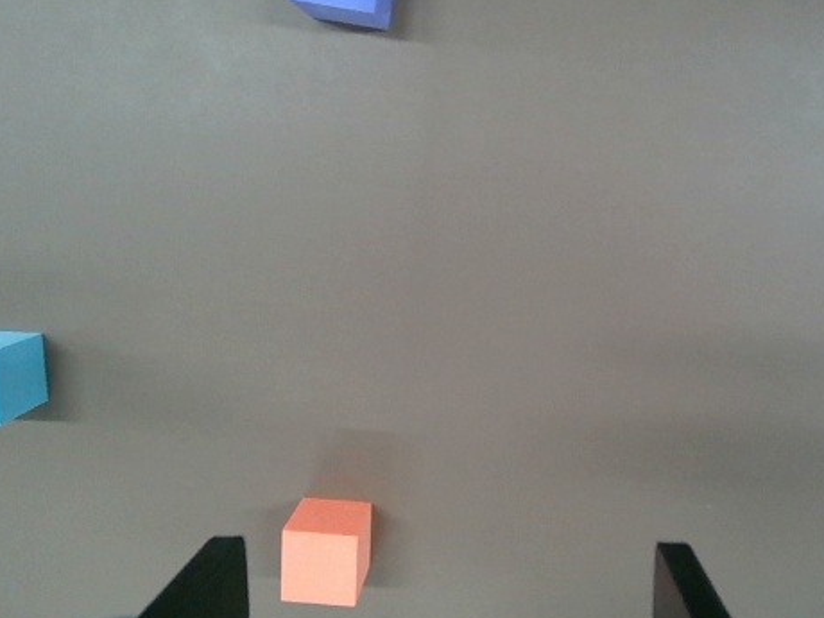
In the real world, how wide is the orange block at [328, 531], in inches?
2.8 inches
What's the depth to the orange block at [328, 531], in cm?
55.3 centimeters
